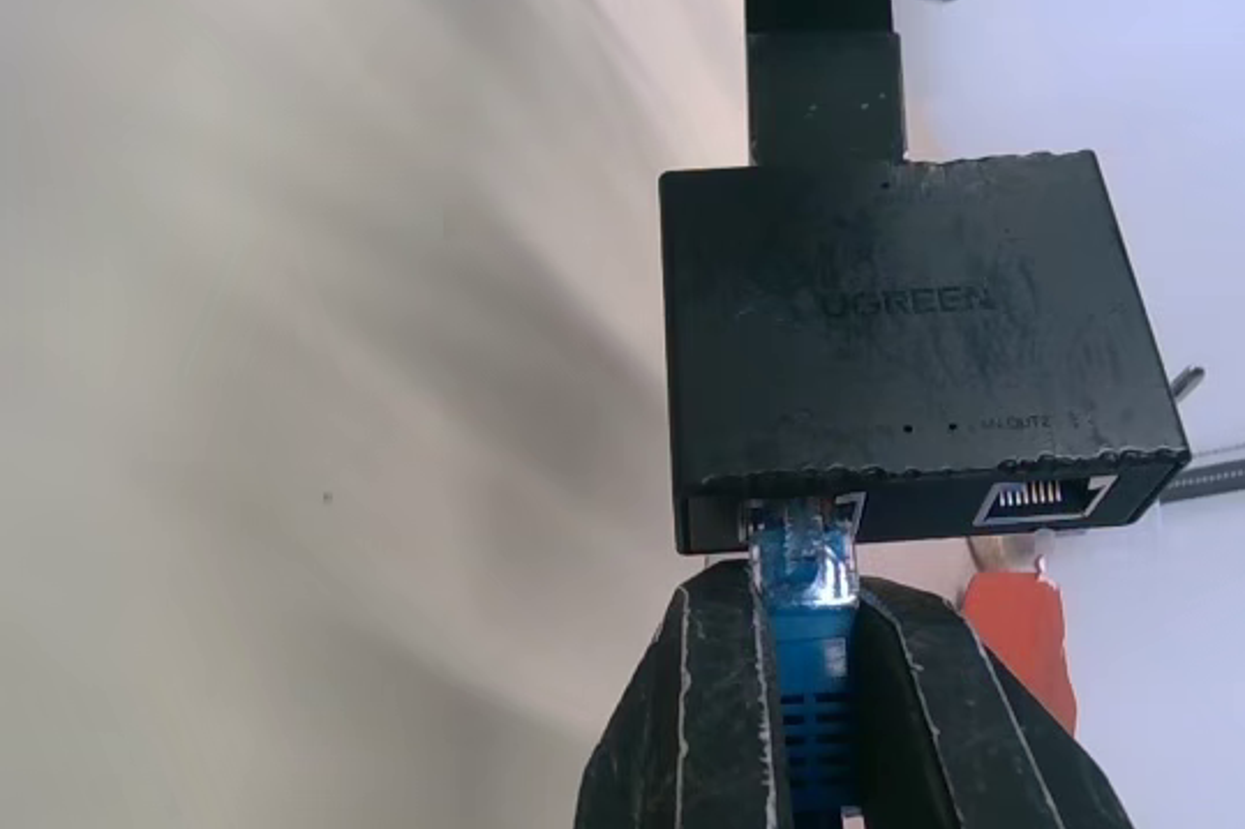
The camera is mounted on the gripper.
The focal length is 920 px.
depth to the small black box: 4.1 inches
the small black box_width: 2.2 inches
